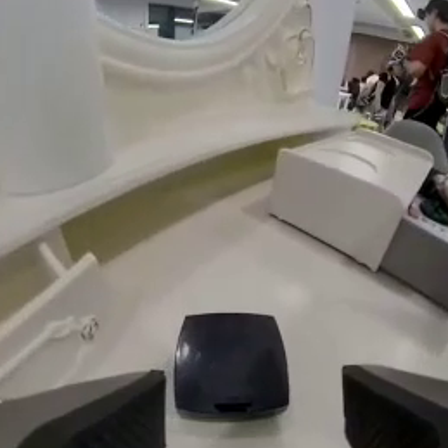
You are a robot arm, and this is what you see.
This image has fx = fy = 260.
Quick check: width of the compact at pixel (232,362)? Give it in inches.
2.6 in.
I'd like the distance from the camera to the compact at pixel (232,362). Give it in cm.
14.6 cm.
